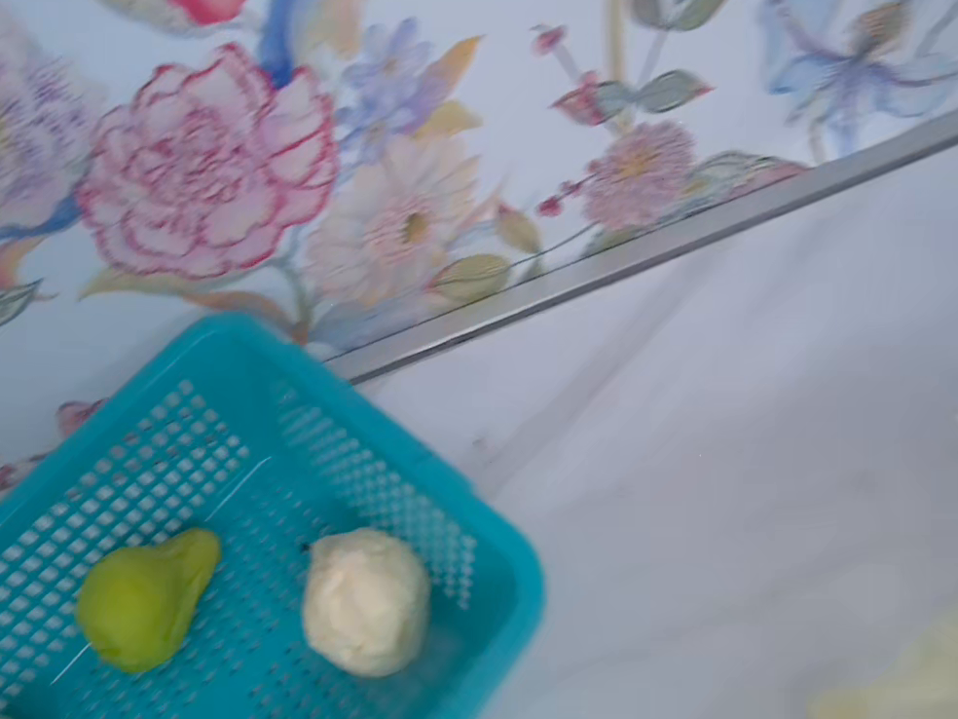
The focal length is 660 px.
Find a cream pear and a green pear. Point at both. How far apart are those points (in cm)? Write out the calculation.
Cream pear: pixel (365, 601), depth ≈ 33.3 cm
Green pear: pixel (147, 601), depth ≈ 36.7 cm
Offset across the image ≈ 12.5 cm
Depth offset = 36.7 - 33.3 = 3.4 cm
Distance = √(offset across the image² + depth offset²) = √(12.5² + 3.4²) = 13.0 cm
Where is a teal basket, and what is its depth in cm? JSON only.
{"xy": [389, 463], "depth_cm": 33.8}
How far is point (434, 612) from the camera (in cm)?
38.8
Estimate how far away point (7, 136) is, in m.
0.33
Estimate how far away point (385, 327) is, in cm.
52.2
